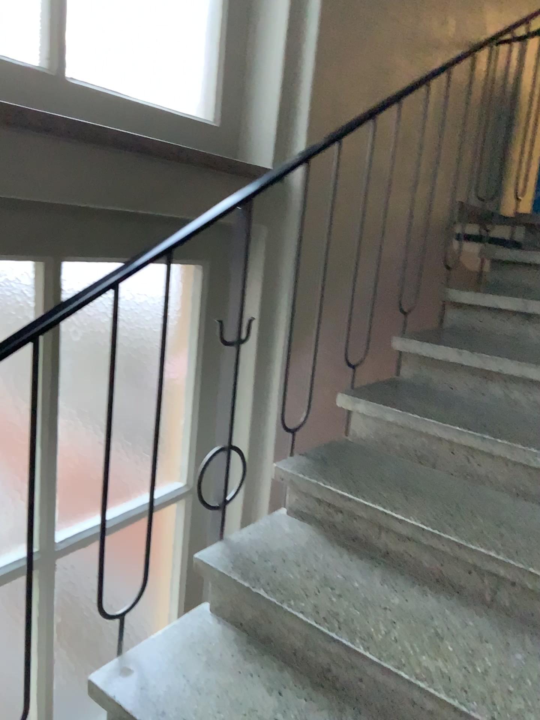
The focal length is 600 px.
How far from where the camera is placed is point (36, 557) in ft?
5.21

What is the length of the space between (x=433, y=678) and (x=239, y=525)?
1.10m

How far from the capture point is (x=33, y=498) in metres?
1.59

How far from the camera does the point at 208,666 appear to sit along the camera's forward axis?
1379 mm

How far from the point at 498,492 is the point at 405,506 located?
293mm

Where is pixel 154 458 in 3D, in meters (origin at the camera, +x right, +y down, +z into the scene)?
(-0.27, 0.25, 1.44)

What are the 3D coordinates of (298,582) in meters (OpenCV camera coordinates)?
(0.07, 0.56, 1.45)

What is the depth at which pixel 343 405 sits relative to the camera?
195 centimetres

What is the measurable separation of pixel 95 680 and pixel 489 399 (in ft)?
4.51

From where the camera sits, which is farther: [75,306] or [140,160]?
[140,160]

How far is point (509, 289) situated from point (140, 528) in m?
1.76

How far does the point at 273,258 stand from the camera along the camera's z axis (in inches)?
83.1

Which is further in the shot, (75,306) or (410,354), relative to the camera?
(410,354)

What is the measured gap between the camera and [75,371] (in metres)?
1.68

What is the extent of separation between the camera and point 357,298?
96.9 inches

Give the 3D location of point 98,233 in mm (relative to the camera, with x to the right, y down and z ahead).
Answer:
(-468, -325, 1644)

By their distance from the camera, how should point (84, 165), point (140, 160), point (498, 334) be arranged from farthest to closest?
1. point (498, 334)
2. point (140, 160)
3. point (84, 165)

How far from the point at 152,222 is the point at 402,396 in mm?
988

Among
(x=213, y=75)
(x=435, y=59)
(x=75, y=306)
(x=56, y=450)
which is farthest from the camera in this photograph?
(x=435, y=59)

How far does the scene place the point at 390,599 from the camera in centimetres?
142

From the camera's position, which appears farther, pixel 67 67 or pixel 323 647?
pixel 67 67

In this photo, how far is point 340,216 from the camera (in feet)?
7.38

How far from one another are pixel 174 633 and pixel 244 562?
240mm
